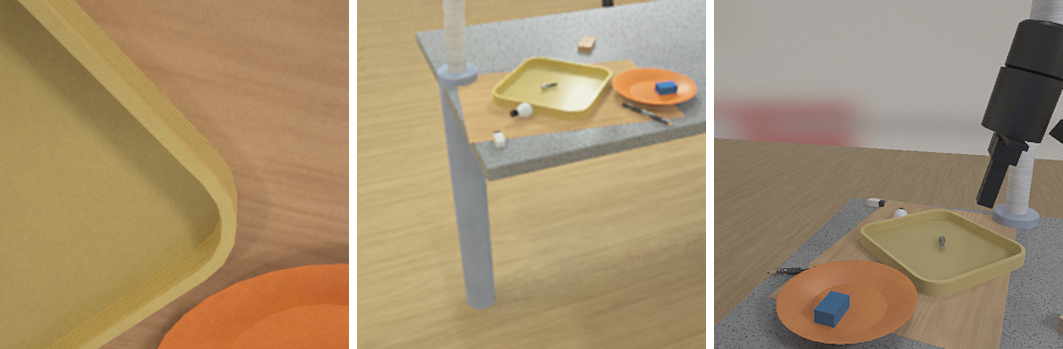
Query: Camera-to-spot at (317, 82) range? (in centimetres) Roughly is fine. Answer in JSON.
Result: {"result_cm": 22}
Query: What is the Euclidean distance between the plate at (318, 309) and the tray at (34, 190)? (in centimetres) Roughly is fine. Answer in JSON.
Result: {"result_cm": 14}
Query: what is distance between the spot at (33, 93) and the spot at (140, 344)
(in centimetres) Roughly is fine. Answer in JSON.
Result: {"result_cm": 14}
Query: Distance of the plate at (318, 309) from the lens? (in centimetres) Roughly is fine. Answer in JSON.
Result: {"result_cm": 27}
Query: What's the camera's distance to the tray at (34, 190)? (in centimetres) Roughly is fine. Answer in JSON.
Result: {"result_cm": 25}
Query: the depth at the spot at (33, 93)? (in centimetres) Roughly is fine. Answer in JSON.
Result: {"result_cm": 23}
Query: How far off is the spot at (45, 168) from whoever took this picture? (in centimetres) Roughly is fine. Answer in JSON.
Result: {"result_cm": 24}
